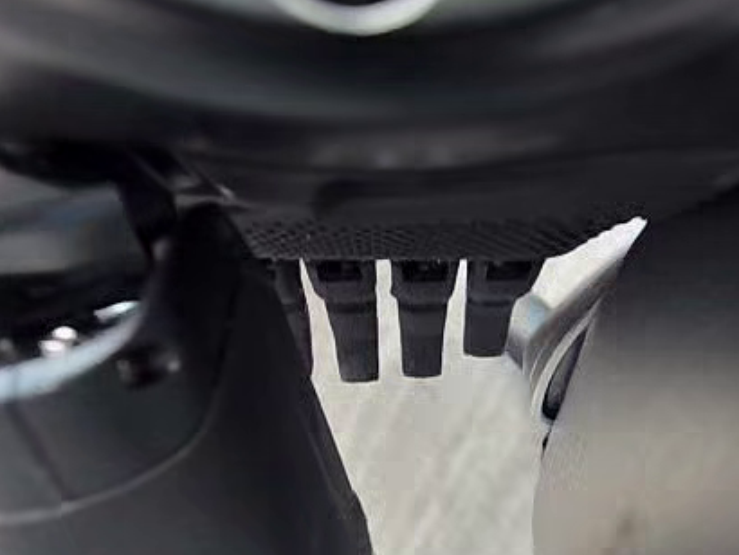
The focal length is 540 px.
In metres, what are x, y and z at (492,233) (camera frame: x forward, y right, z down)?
(0.091, 0.021, -0.007)

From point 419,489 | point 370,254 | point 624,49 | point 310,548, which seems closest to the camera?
point 624,49

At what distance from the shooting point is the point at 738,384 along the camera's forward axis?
0.353 ft

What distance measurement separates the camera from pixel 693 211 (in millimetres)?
134

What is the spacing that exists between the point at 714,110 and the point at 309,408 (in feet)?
0.221

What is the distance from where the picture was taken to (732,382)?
0.109 meters

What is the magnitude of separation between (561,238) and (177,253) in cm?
6.3

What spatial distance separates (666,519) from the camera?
0.378 feet

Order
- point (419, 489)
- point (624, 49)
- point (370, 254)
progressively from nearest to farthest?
point (624, 49) → point (370, 254) → point (419, 489)

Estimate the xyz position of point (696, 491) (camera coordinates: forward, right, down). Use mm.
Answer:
(110, 71, 46)

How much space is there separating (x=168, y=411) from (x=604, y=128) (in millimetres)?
61

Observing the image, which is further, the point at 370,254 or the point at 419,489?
the point at 419,489

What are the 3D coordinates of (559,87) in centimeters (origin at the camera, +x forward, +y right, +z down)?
(6.0, 2.1, -2.1)

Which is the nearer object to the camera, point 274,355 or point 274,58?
point 274,58

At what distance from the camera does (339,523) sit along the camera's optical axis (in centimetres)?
8.2

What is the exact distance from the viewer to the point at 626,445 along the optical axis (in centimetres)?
12.9

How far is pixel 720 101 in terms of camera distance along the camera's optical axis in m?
0.063

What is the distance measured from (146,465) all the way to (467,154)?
51 millimetres

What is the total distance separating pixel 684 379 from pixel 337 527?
87mm

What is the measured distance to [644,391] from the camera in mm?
128

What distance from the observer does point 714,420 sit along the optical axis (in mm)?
110

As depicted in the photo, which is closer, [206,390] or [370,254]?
[206,390]

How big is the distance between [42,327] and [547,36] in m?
0.063
